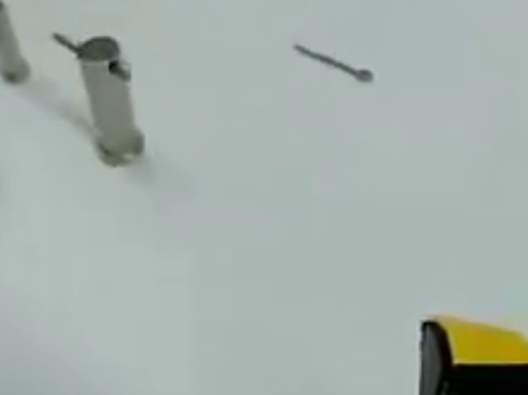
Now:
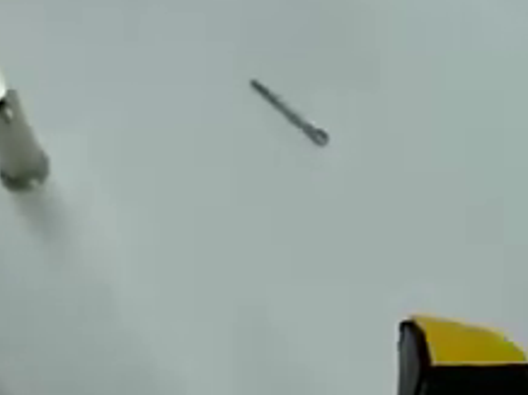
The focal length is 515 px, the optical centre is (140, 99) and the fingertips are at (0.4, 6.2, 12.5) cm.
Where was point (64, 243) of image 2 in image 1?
[172, 198]
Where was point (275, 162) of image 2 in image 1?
[333, 99]
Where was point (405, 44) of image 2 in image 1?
[408, 0]
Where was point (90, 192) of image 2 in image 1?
[183, 152]
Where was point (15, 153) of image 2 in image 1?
[117, 121]
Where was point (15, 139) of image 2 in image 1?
[120, 109]
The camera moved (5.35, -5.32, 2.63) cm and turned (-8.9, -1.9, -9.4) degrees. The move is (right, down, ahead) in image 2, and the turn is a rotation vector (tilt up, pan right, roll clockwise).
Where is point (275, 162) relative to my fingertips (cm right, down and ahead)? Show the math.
In image 1: (333, 99)
Lens distortion: small
Corrected for the turn = (333, 99) rotated by (8.9, 1.9, 9.4) degrees = (358, 52)
Disparity in y = 52 - 162 = -110 px
Pixels from centre = 52 - 99 = -47 px
Depth = (focal length * move down - pixels from centre * move ahead) / disparity = (515 * (-5.32) - (-47) * 2.63) / (-110) = (-2739.8 - (-123.61)) / (-110) = -2616.19 / (-110) = 23.8 cm
Right of the camera: about 6.4 cm
Down from the camera: about 3.0 cm
From the fingertips = (right, down, depth) - fingertips = (6.4, 3.0, 23.8) - (0.4, 6.2, 12.5) = (6.0, -3.2, 11.3) cm
Between the fingers? no
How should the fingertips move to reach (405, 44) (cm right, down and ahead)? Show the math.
In image 1: (408, 0)
Lens distortion: large, but it has little effect on this depth
Corrected for the turn = (408, 0) rotated by (8.9, 1.9, 9.4) degrees = (461, -38)
Disparity in y = -38 - 44 = -82 px
Pixels from centre = -38 - 99 = -137 px
Depth = (focal length * move down - pixels from centre * move ahead) / disparity = (515 * (-5.32) - (-137) * 2.63) / (-82) = (-2739.8 - (-360.31)) / (-82) = -2379.49 / (-82) = 29.0 cm
Right of the camera: about 16.5 cm
Down from the camera: about -3.4 cm
From the fingertips = (right, down, depth) - fingertips = (16.5, -3.4, 29.0) - (0.4, 6.2, 12.5) = (16.1, -9.6, 16.5) cm
Between the fingers? no
